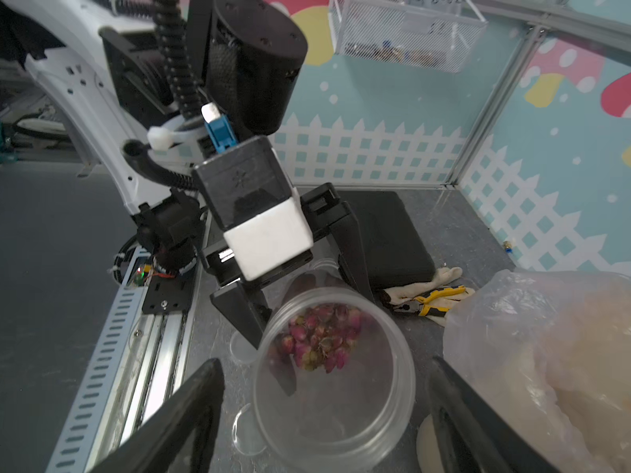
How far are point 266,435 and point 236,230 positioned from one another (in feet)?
0.234

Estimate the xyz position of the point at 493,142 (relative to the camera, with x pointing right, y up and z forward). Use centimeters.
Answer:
(50.9, 25.1, 72.4)

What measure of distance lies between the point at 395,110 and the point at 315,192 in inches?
24.55

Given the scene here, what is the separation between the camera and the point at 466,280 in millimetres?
578

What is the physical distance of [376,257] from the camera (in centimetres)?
50.1

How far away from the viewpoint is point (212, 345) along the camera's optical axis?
16.93 inches

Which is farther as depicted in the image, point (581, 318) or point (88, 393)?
point (88, 393)

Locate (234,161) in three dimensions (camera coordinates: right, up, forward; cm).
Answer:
(-3.0, 2.6, 9.9)

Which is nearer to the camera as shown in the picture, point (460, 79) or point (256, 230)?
point (256, 230)

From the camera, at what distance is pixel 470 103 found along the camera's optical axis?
2.302ft

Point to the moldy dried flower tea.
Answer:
[318, 340]

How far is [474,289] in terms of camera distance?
565mm

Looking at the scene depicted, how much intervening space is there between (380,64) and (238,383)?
0.669 meters

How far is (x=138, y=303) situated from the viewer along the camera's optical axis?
458 millimetres

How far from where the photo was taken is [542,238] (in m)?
0.606

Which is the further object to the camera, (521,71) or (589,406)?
(521,71)

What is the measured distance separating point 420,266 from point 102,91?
546mm

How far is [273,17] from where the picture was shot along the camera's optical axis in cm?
17.1
